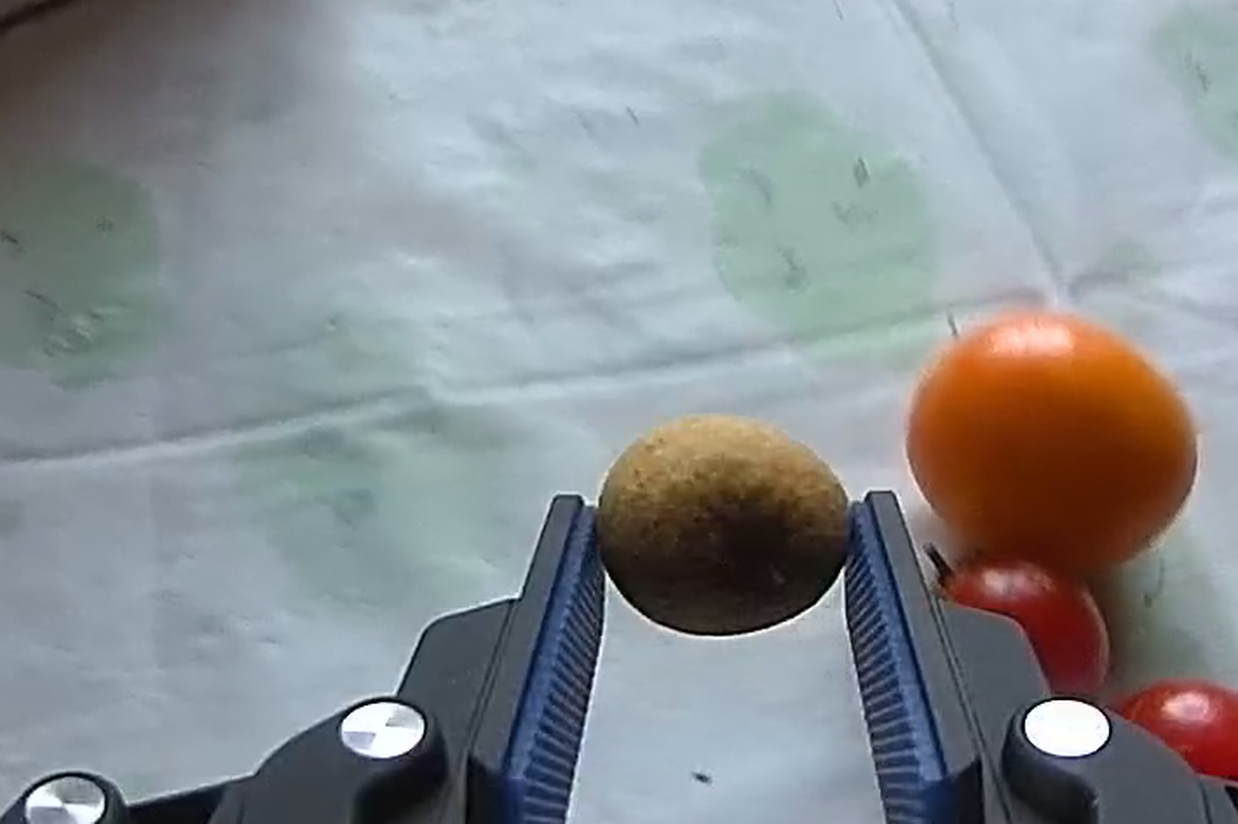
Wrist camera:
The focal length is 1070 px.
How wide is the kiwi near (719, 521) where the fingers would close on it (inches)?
1.1 in, roughly.
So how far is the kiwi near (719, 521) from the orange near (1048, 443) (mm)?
I get 54 mm.
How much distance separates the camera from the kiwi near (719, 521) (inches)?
It's about 4.3 in away.
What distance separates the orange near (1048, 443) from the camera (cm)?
Looks like 14.0 cm.
